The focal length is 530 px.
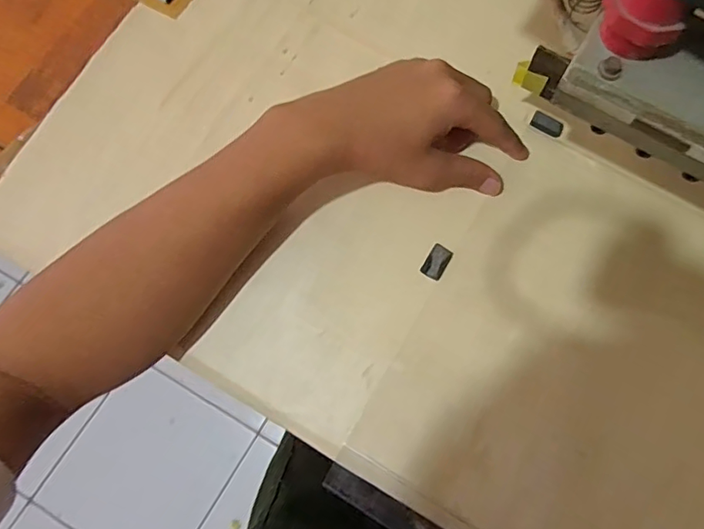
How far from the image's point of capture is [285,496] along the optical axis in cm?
58.8

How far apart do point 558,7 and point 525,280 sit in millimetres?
174

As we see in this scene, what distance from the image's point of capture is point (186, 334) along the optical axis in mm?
370

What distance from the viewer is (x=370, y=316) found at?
0.364 m

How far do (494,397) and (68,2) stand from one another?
0.440 m

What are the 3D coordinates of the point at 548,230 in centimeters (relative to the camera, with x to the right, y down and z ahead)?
(13.9, -2.4, 35.6)

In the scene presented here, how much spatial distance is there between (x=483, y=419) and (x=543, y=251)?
0.118 meters

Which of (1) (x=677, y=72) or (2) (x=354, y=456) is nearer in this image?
(1) (x=677, y=72)

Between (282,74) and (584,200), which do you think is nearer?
(584,200)

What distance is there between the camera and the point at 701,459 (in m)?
0.323

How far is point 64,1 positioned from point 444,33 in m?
0.302

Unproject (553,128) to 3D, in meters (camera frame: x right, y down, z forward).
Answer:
(0.152, -0.102, 0.373)

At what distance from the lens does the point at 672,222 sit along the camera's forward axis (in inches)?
13.50

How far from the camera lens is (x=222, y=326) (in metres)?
0.382

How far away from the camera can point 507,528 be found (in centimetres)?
33.7

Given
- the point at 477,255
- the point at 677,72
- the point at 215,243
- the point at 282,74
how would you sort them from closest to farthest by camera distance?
the point at 677,72 → the point at 215,243 → the point at 477,255 → the point at 282,74

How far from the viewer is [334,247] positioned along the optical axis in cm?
37.4

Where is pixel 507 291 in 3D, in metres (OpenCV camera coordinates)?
(0.107, 0.018, 0.352)

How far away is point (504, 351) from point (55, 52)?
403mm

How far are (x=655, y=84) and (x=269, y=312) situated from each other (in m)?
0.271

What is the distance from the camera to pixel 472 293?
356 millimetres

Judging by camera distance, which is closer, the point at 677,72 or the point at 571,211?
the point at 677,72

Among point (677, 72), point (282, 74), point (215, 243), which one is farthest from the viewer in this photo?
point (282, 74)
